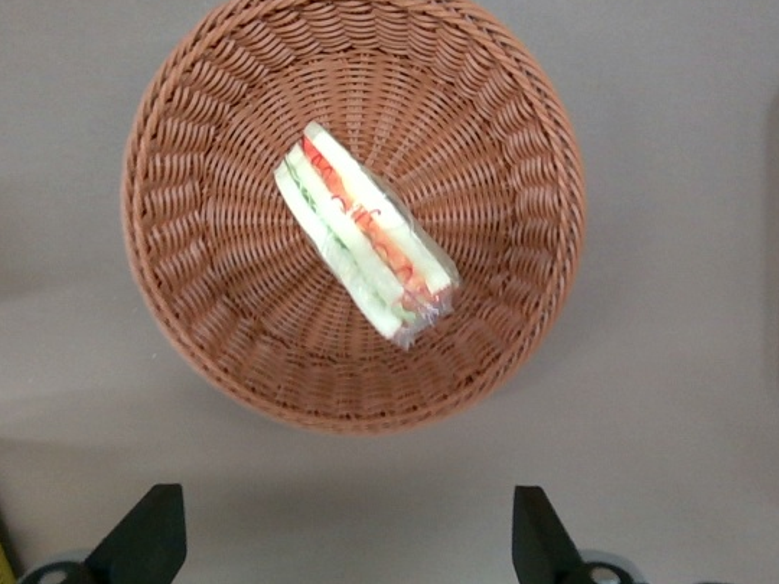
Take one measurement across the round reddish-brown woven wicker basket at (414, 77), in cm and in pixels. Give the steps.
Actual span: about 28.8 cm
Edges: (149, 302), (557, 98)
Apparent span = sqrt((557 - 149)^2 + (302 - 98)^2) = 456 px
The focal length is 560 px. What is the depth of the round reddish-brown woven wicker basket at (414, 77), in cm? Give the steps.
Distance from the camera = focal length * actual span / apparent span = 560 * 28.8 / 456 = 35.4 cm
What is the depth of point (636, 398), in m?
0.45
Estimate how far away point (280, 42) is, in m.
0.35
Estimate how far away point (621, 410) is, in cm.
45.5
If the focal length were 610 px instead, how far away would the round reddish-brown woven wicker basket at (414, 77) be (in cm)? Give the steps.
Distance from the camera = focal length * actual span / apparent span = 610 * 28.8 / 456 = 38.5 cm
